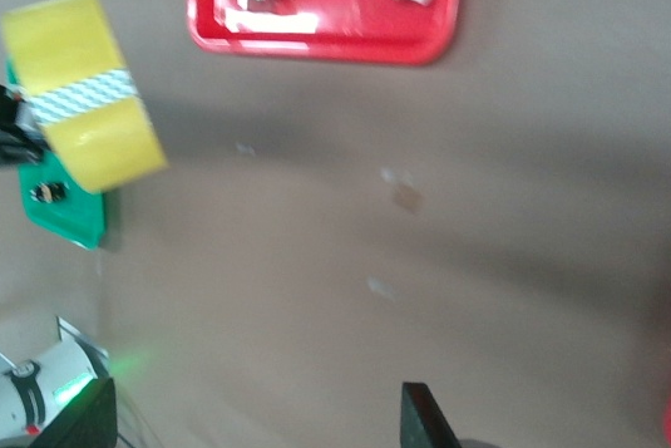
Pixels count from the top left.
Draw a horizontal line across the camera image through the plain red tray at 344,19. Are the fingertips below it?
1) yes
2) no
1
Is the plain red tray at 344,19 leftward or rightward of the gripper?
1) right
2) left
1
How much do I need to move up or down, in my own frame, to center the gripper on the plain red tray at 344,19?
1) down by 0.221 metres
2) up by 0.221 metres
2
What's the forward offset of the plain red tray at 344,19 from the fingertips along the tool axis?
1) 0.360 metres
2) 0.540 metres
1
